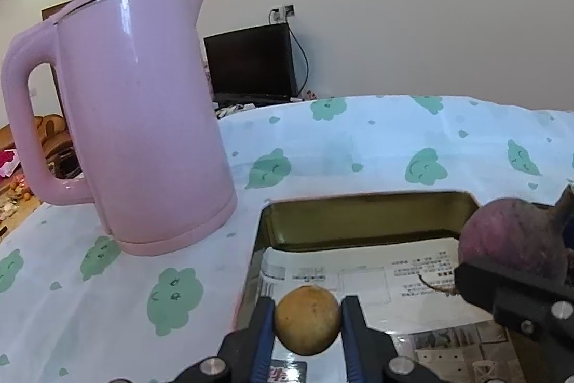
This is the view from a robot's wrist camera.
Q1. Is the small tan fruit located at (x=306, y=324) less than 55 millimeters wide from edge to edge? (Y/N)
A1. Y

Q2. For the small tan fruit located at (x=306, y=324) to reach the location of the purple fruit located at (x=514, y=232), what distances along the camera's left/right, up/down and forward/back are needed? [millimeters] Use signs: + is left and up and forward.
A2. (-75, 30, -5)

